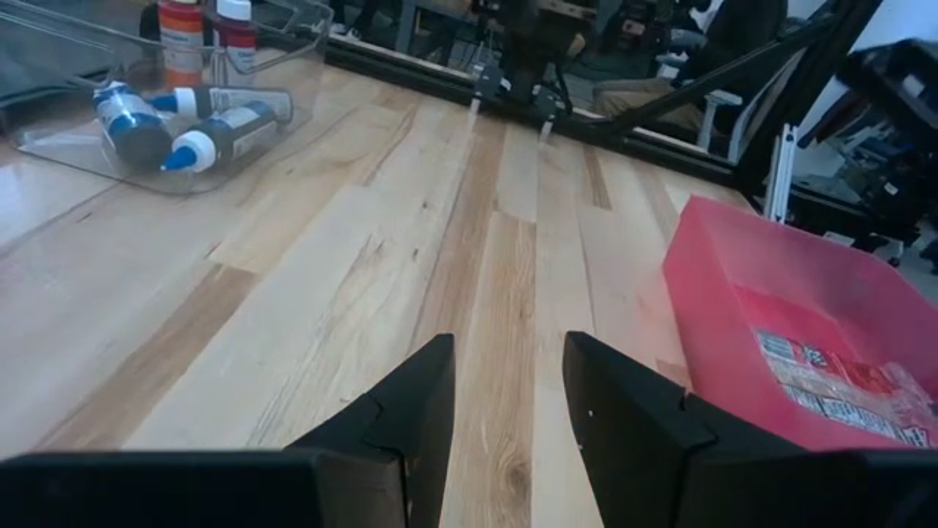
The small bottle at (229, 134) has a depth from the camera of 14.3 inches.
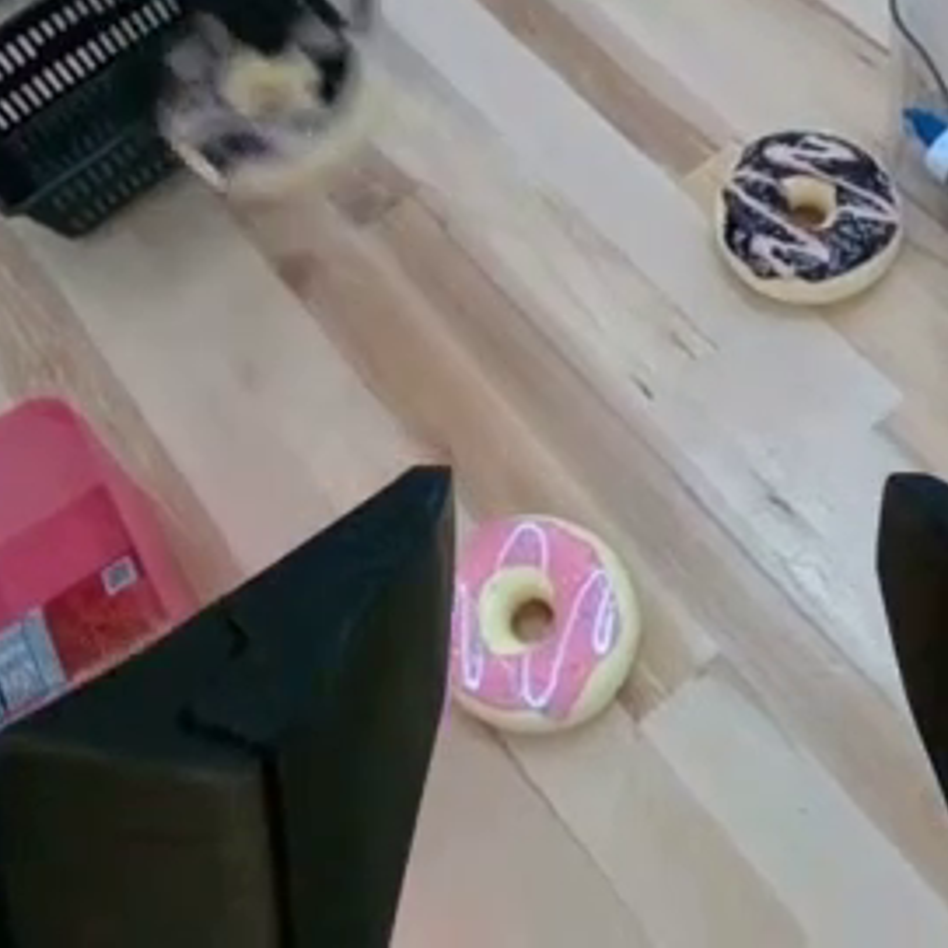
The black basket has a depth from the camera of 23.6 inches.
